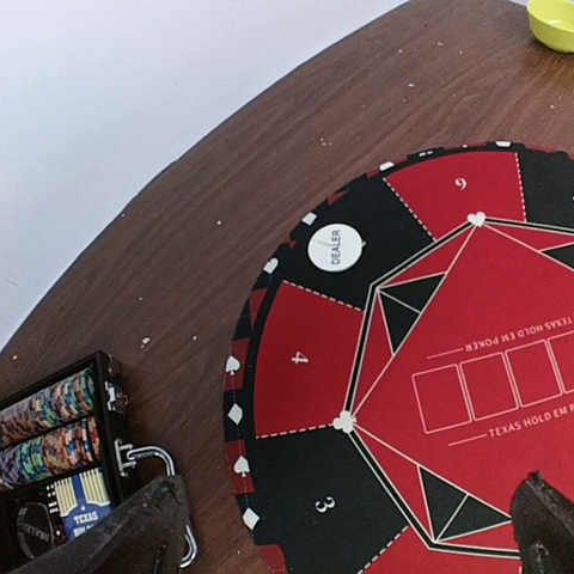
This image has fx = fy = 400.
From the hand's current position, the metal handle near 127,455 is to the left.
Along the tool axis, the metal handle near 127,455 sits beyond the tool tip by 0.133m.
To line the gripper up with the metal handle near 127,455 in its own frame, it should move 0.180m to the left and 0.145m down.
